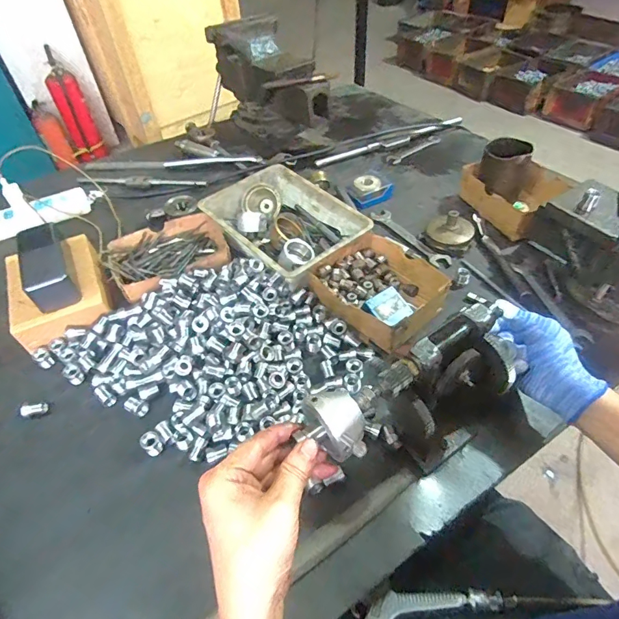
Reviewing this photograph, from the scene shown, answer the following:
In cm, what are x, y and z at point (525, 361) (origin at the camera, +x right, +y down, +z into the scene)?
(23.4, 5.6, 45.9)

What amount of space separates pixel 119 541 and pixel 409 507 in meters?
0.299

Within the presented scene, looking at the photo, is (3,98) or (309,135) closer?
(309,135)

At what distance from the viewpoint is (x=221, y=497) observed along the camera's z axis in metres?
0.271

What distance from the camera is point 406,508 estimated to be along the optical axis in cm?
42.8

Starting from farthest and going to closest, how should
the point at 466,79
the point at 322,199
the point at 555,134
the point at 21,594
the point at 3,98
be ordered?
the point at 466,79 > the point at 555,134 > the point at 3,98 > the point at 322,199 > the point at 21,594

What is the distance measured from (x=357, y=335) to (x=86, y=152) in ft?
6.977

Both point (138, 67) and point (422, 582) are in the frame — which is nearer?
point (422, 582)

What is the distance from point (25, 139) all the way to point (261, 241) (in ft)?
6.108

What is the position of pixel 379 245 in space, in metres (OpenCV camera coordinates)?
(0.108, -0.099, 0.651)

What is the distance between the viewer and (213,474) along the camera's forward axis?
28.4 centimetres

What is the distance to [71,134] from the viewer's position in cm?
206.7

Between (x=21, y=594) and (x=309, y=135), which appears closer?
(x=21, y=594)

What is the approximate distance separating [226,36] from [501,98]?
2.019m

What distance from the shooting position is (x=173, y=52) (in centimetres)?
189.0

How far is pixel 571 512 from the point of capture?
3.163ft

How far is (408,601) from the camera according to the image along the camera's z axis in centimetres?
48.2

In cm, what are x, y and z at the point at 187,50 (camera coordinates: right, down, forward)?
(-55.6, -118.2, 192.8)

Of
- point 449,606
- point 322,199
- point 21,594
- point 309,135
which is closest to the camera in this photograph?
point 21,594

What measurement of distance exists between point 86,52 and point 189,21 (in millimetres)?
493

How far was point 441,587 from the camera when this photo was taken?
19.11 inches

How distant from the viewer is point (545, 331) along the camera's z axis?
0.437 m

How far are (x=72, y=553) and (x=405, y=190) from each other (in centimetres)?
73.9
